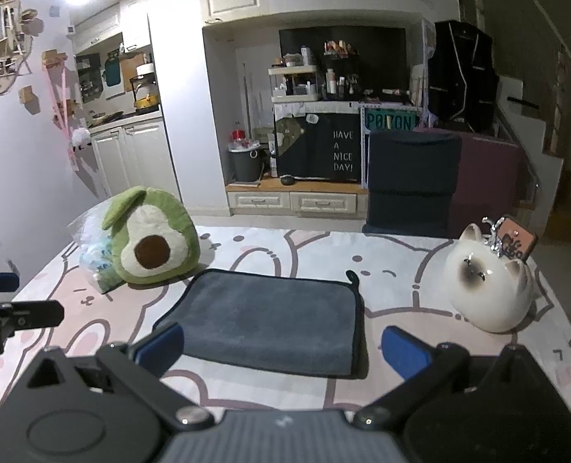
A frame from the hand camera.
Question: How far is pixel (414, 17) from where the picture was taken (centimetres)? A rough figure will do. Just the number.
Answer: 150

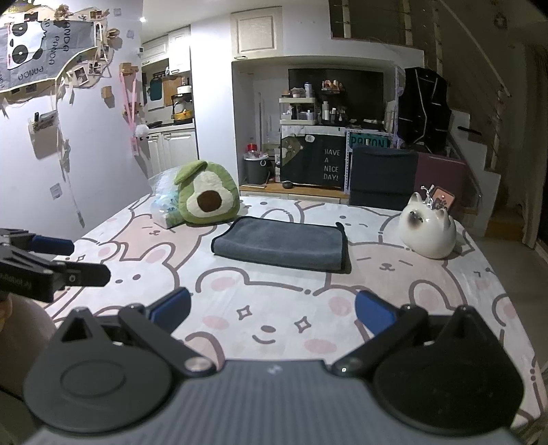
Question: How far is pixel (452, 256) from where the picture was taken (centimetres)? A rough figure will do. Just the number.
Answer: 52

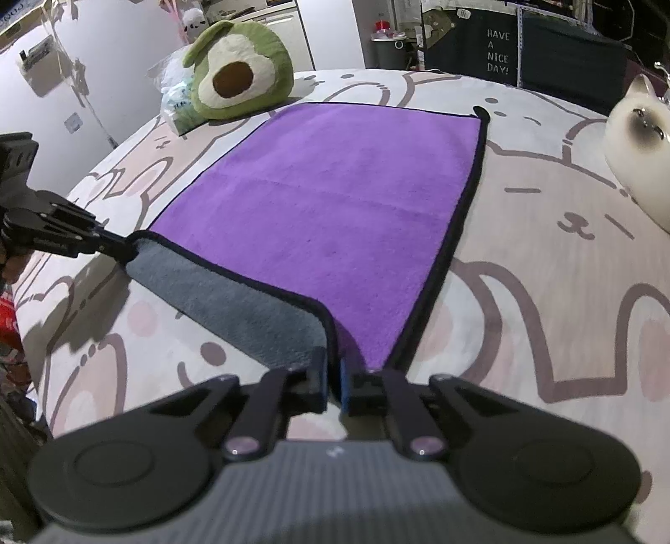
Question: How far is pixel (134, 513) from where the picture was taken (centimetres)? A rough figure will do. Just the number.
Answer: 3

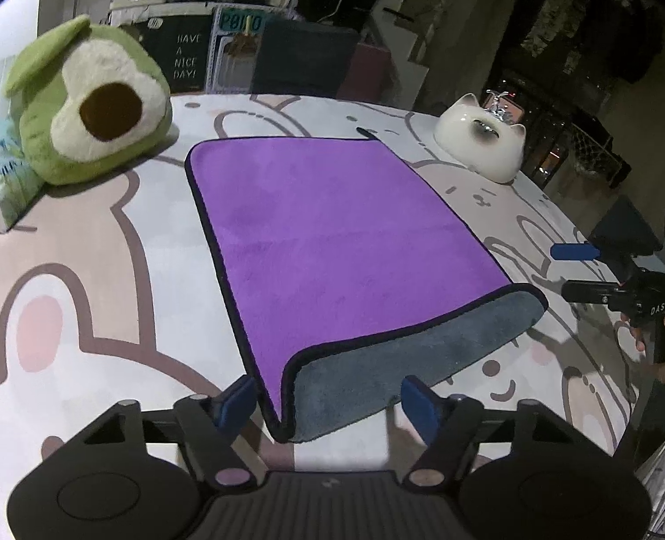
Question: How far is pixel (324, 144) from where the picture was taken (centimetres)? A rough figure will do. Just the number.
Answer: 41

